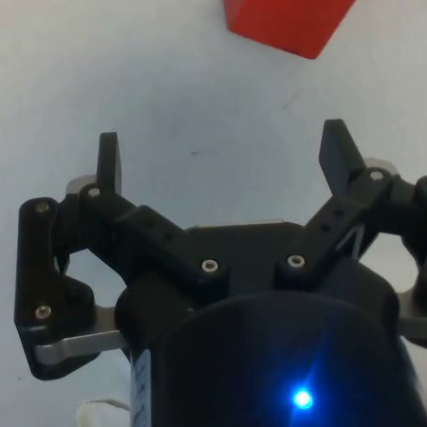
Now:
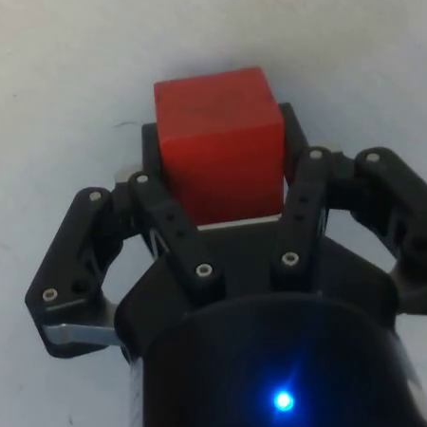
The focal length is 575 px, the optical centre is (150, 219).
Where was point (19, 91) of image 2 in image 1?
out of view
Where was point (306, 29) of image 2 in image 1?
out of view
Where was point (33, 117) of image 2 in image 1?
out of view
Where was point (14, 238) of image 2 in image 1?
[5, 12]
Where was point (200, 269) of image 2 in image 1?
moved
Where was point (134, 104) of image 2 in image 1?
out of view
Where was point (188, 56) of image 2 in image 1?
out of view
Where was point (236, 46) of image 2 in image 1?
out of view
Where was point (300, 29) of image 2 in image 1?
out of view
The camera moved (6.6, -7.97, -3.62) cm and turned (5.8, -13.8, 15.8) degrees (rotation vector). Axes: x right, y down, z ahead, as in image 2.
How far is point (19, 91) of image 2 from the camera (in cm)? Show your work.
Same point in image 1: out of view, so can't triangulate
Estimated depth ≈ 31.0 cm
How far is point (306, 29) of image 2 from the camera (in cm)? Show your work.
Same point in image 1: out of view, so can't triangulate
Estimated depth ≈ 29.0 cm
